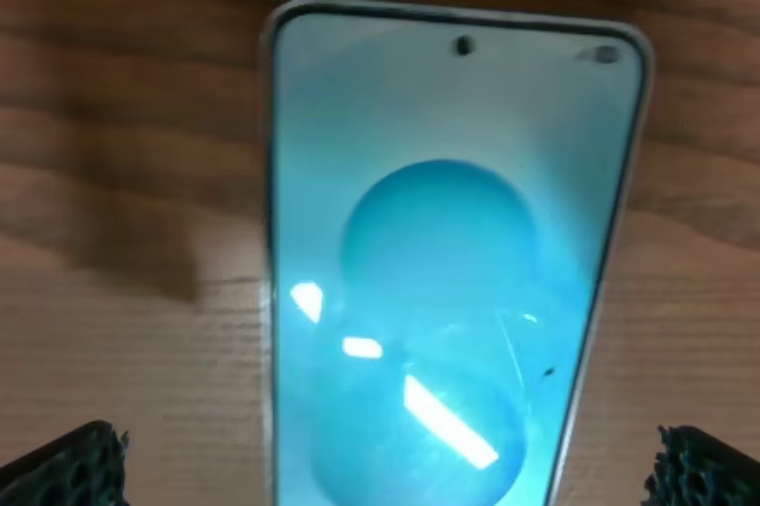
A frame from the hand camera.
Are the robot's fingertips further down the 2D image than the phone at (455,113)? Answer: Yes.
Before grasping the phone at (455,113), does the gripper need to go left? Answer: No.
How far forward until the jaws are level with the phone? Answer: 3.3 cm.
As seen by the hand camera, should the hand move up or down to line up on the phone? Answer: Up.
